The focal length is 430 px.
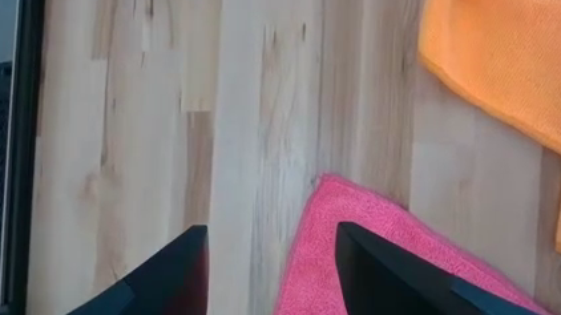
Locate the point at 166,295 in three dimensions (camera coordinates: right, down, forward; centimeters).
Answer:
(-1.8, 2.2, 6.6)

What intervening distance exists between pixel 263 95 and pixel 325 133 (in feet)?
0.219

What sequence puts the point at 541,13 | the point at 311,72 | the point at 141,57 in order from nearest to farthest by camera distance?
the point at 541,13 → the point at 311,72 → the point at 141,57

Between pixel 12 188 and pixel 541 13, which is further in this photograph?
pixel 12 188

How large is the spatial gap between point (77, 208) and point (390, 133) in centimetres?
32.8

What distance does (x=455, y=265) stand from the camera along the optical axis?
34.0 cm

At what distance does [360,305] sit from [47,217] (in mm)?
462

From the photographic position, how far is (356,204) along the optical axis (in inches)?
14.16

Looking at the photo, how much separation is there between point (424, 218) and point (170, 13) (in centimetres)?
30.4

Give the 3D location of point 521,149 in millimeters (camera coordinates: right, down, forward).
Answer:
(176, -6, 337)

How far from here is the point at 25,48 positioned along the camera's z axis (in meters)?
0.460

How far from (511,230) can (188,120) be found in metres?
0.286

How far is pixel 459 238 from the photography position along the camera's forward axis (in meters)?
0.345

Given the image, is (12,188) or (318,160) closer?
(318,160)

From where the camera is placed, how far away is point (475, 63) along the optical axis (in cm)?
34.1

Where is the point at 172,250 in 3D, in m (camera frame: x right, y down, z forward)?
(-0.022, 0.019, 0.086)

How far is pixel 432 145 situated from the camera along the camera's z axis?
1.162 feet

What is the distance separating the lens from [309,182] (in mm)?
379

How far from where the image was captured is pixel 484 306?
6.7 centimetres

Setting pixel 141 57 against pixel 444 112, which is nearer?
pixel 444 112

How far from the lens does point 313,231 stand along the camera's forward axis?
37.1 cm

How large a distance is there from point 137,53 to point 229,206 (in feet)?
0.613

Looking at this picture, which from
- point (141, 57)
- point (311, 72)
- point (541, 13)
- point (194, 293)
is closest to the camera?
point (194, 293)
